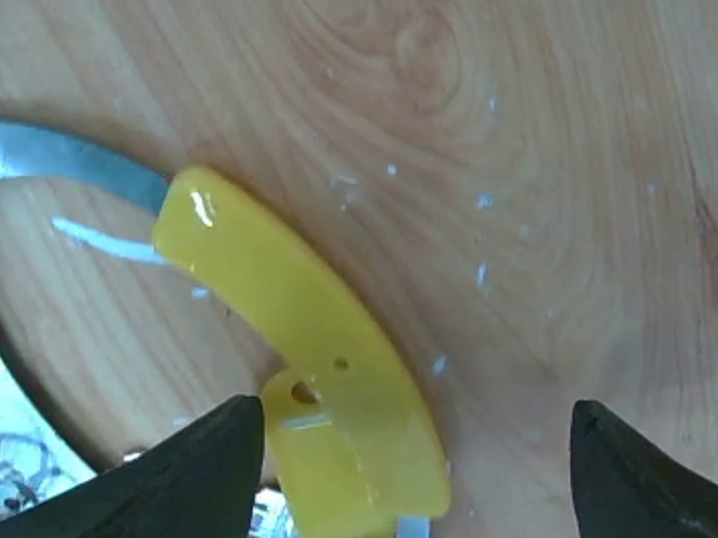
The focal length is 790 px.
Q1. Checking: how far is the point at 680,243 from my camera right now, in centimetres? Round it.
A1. 13 centimetres.

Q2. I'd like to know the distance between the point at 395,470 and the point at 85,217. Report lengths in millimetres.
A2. 73 millimetres.

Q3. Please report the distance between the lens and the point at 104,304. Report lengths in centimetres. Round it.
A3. 15 centimetres.

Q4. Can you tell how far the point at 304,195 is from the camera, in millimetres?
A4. 133 millimetres.

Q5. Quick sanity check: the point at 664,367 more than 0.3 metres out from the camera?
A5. No.

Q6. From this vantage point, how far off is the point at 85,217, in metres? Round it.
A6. 0.14 metres.

